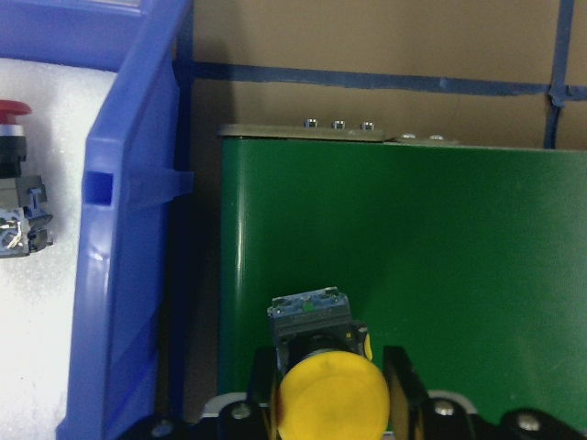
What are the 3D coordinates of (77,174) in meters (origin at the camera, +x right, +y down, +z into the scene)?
(-0.123, -0.026, 0.238)

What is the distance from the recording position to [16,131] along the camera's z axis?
21.2 centimetres

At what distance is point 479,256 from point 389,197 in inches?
2.21

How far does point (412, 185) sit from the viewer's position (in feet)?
0.693

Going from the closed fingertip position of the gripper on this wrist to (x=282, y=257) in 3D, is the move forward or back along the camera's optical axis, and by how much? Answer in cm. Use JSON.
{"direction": "forward", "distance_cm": 5.1}

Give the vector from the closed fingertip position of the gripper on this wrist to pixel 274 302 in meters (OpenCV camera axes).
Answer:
(-0.022, -0.020, 0.038)

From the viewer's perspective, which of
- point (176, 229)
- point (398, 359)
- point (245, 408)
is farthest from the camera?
point (176, 229)

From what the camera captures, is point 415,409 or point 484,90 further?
point 484,90

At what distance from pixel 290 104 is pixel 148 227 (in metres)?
0.124

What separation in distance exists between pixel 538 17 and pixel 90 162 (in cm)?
29.1

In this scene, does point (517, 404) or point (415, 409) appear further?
point (517, 404)

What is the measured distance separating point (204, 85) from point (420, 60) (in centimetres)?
14.0

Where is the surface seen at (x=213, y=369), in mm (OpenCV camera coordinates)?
(-56, 100, 288)

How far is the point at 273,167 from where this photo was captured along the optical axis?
0.675ft

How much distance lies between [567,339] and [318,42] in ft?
0.733

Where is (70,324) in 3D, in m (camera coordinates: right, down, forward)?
(-0.131, 0.060, 0.246)

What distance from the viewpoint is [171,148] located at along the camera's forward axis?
251mm

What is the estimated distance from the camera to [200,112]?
269 millimetres

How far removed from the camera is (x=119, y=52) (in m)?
0.226

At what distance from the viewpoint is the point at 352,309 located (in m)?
0.216

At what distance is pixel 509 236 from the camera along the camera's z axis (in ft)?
0.712

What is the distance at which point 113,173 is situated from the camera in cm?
13.6

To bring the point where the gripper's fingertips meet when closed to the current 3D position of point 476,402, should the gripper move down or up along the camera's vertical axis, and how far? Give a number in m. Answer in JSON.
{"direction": "down", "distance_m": 0.038}

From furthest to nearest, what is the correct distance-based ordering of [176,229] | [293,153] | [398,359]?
1. [176,229]
2. [293,153]
3. [398,359]

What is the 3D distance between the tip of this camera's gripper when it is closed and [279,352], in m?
0.020

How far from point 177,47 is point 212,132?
0.056 m
